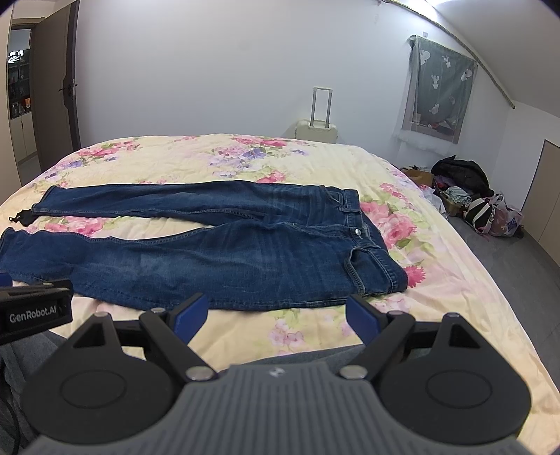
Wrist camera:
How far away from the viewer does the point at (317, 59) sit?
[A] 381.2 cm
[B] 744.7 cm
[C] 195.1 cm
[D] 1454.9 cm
C
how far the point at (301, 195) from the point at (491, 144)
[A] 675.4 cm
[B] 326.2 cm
B
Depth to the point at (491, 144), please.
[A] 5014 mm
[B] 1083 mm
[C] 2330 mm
C
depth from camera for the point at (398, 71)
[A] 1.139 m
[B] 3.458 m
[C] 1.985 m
C
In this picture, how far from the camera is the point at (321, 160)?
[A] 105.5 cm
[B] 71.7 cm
A
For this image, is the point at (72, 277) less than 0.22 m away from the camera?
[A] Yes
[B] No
B
